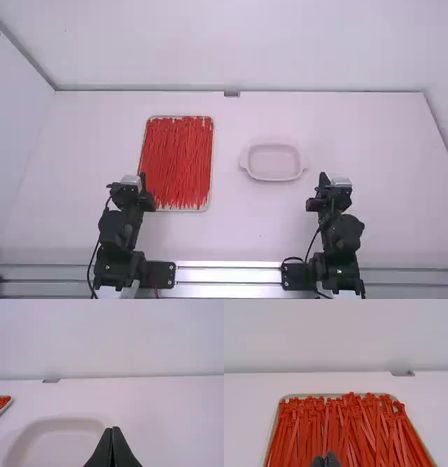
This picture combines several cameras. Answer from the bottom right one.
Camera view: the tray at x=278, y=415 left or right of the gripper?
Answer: Left.
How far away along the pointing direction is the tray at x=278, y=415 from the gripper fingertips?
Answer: About 26.4 cm.
